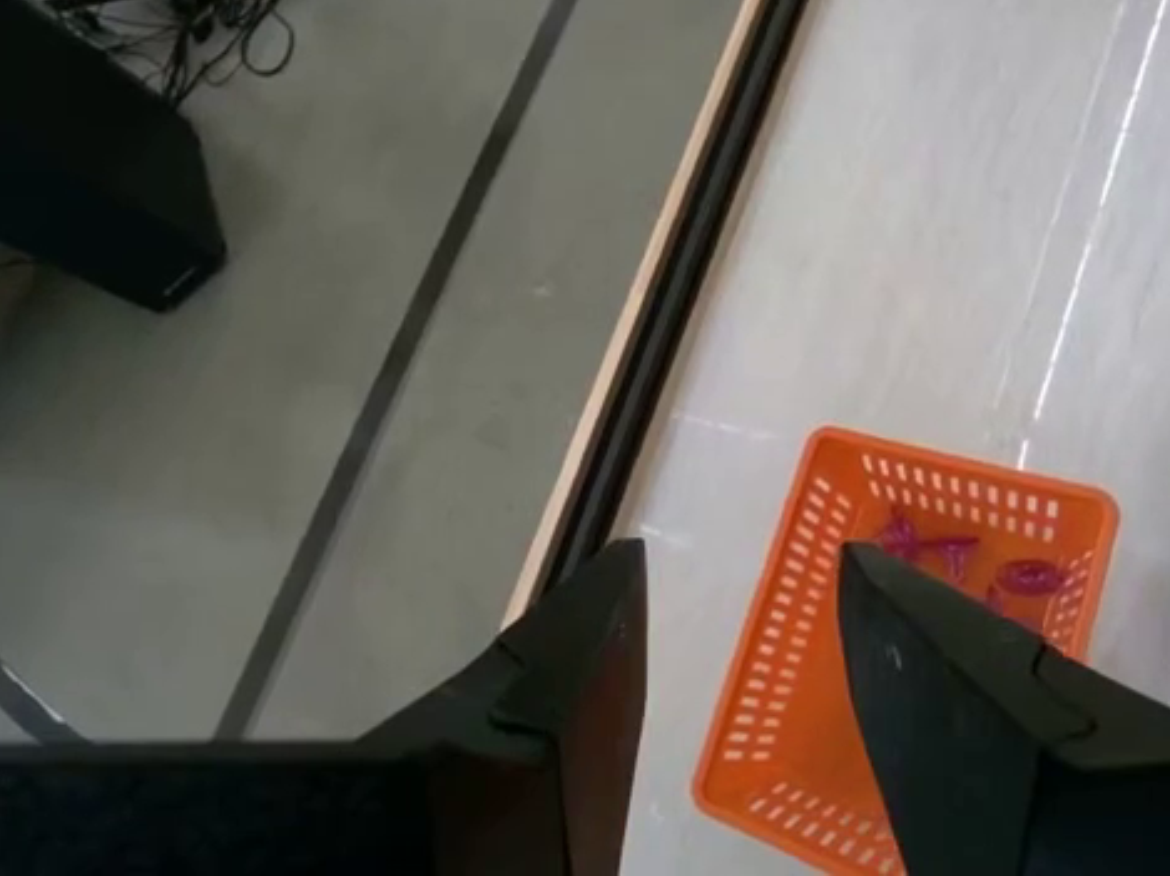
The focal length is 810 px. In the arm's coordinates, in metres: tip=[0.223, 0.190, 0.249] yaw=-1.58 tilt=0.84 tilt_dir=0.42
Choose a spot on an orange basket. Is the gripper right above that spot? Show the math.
Orange basket: pixel (782, 785)
Spot straight below the gripper: (967, 704)
Gap right in the picture ≈ -0.075 m
Gap up in the picture ≈ -0.030 m
Picture right, in the arm's axes = (cos(yaw), sin(yaw)) = (cos(-1.58), sin(-1.58)) = (-0.009, -1.000)
Picture up, in the arm's axes = (-sin(yaw), cos(yaw)) = (1.000, -0.009)
Move = gap right · picture right + gap up · picture up = -0.075 · (-0.009, -1.000) + (-0.030) · (1.000, -0.009) = (-0.029, 0.075) m
Target = tip + move = (0.223, 0.190) + (-0.029, 0.075) = (0.194, 0.265) m
Distance to move = √((-0.029)² + 0.075²) = 0.080 m
Lined up (within 0.02 m)? 0.080 ≥ 0.02, so no
